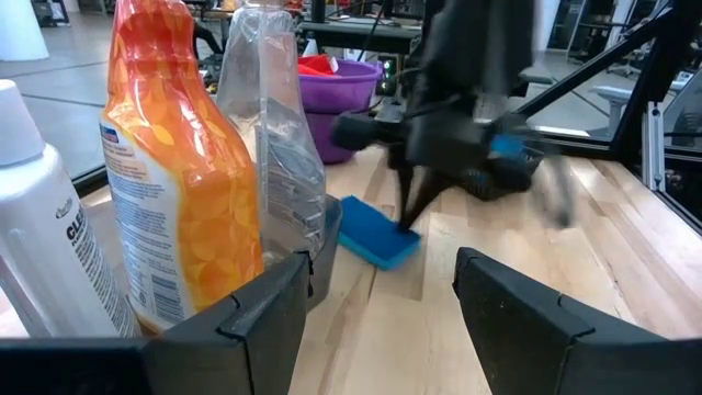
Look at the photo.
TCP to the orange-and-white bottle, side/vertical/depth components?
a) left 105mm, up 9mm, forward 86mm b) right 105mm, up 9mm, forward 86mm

a) left 105mm, up 9mm, forward 86mm

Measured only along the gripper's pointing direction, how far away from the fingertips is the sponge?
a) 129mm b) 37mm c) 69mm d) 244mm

d) 244mm

